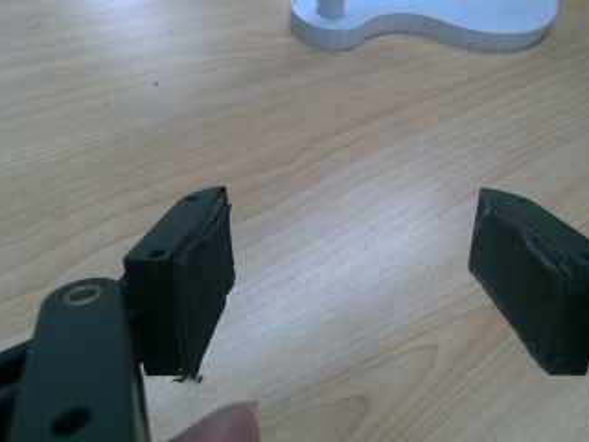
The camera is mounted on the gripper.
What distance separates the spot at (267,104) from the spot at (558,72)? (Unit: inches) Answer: Around 9.1 in
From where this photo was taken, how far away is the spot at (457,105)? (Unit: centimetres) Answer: Around 26.3 cm
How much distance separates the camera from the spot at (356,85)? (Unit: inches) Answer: Around 10.5 in
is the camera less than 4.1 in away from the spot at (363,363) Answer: Nope
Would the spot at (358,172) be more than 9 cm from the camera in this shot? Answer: Yep
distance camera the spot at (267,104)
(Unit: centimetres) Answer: Around 25.0 cm
